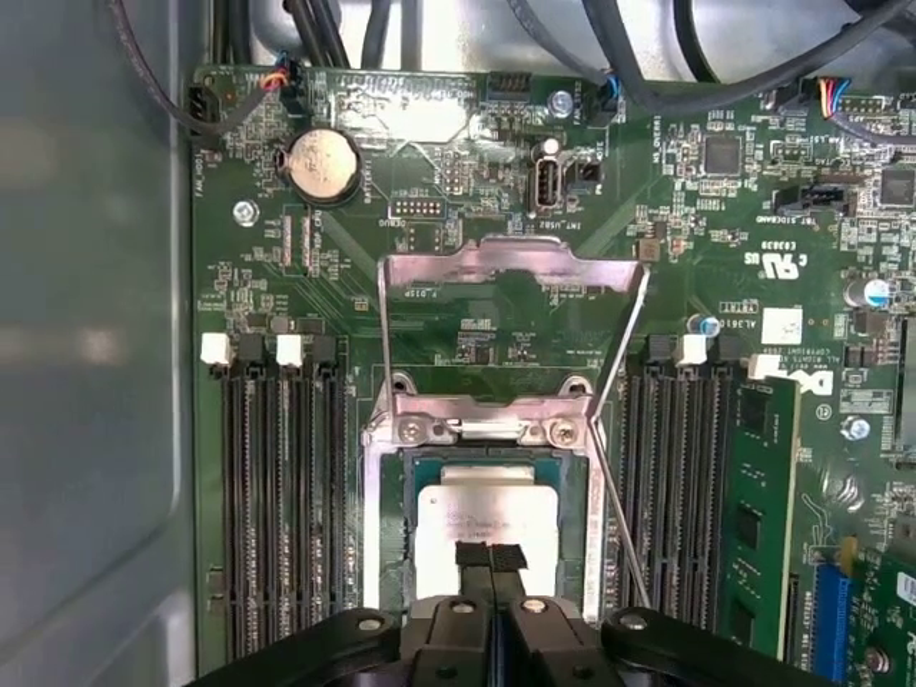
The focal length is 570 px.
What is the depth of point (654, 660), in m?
0.094
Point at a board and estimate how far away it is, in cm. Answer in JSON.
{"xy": [473, 159], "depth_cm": 17.5}
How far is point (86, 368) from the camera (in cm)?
12.6
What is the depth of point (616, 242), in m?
0.179
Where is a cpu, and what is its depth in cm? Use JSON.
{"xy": [480, 507], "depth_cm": 16.7}
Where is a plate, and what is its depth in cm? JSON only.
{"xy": [494, 264], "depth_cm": 17.3}
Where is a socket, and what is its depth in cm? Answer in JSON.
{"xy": [379, 488], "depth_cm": 17.8}
